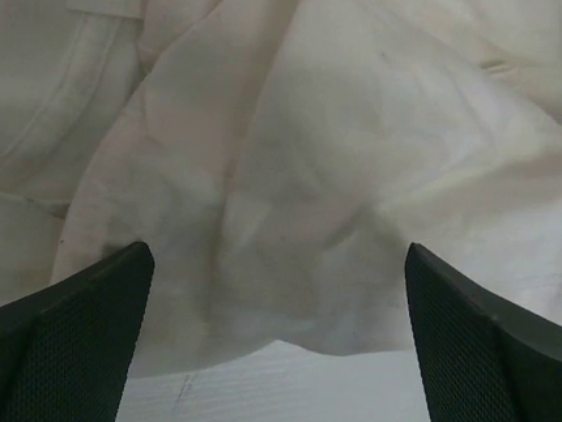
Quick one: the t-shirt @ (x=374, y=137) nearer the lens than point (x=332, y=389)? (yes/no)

yes

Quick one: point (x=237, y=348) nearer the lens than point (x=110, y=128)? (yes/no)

no

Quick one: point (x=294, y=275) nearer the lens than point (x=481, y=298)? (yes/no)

no

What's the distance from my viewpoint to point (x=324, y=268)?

approximately 15.8 cm

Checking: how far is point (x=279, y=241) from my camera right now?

approximately 15.3 cm

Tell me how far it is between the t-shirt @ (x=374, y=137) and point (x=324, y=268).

approximately 4.2 cm

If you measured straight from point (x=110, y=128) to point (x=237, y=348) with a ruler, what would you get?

approximately 8.2 cm

